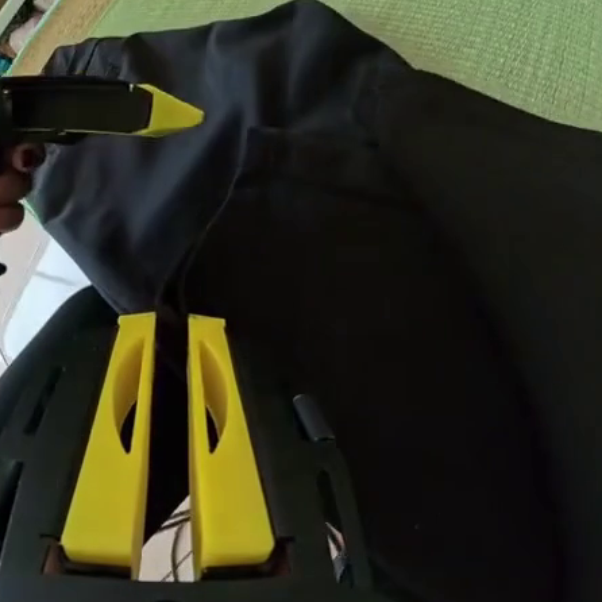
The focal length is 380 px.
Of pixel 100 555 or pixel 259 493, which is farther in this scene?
pixel 259 493

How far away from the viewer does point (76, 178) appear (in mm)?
367

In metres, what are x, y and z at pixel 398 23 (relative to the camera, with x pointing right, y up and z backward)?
(0.111, 0.253, -0.311)

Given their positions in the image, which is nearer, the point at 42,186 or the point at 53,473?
the point at 53,473

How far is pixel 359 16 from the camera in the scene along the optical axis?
32.6cm

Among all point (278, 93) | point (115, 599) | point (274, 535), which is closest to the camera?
point (115, 599)

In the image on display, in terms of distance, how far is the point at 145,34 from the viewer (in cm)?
40.4

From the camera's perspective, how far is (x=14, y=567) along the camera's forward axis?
3.9cm

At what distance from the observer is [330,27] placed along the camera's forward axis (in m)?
0.303

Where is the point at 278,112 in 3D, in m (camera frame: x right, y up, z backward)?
(-0.010, 0.154, -0.298)

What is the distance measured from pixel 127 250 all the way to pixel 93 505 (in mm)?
293

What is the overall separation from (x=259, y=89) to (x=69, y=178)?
0.796 feet

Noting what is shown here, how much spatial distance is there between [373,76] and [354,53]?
3.6 cm

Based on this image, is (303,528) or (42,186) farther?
(42,186)

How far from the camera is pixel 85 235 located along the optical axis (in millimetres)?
327

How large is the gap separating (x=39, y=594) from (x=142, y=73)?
48.9 centimetres

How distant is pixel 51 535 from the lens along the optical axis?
1.85 inches

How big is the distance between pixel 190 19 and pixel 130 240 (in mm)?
330

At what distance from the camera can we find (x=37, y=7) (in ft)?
4.580

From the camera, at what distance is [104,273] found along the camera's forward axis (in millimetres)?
301

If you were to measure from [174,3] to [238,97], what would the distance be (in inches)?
11.64

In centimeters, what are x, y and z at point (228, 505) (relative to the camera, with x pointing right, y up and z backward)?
(-1.2, -3.8, -6.4)

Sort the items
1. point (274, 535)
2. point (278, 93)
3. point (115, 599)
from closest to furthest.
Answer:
1. point (115, 599)
2. point (274, 535)
3. point (278, 93)
